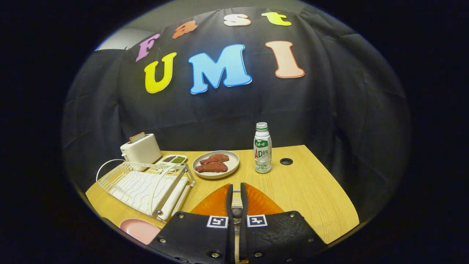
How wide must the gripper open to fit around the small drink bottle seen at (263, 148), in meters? 0.059 m
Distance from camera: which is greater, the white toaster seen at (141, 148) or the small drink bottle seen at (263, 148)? The white toaster
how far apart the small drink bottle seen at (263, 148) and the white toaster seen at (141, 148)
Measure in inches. 22.3 in
